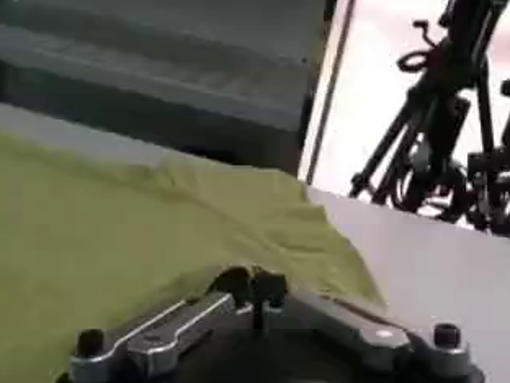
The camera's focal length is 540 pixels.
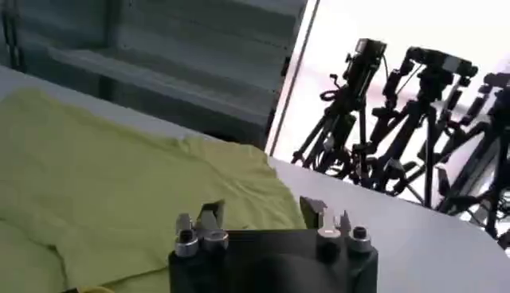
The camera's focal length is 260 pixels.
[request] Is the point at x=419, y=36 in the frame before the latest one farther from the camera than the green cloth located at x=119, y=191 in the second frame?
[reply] yes
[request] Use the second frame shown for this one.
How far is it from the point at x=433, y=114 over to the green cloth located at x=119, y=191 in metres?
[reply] 1.06 meters
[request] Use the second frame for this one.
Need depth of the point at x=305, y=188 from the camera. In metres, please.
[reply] 0.43 meters
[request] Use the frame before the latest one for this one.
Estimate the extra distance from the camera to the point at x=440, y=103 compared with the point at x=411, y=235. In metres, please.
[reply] 0.44 meters
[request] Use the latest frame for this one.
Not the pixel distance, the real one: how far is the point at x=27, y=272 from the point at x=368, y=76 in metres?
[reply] 0.86 meters
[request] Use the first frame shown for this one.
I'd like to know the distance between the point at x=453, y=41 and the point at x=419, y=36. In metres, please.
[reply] 0.31 meters
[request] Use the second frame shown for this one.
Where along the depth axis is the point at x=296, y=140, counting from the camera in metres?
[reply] 1.34 meters
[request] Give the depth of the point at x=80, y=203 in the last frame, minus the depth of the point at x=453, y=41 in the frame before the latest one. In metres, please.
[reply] -0.74 meters
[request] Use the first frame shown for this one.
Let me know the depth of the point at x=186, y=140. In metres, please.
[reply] 1.42 meters
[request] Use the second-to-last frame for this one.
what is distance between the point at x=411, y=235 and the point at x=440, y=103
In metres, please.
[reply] 0.51 meters
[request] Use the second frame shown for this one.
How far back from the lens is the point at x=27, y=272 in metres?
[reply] 0.20 meters
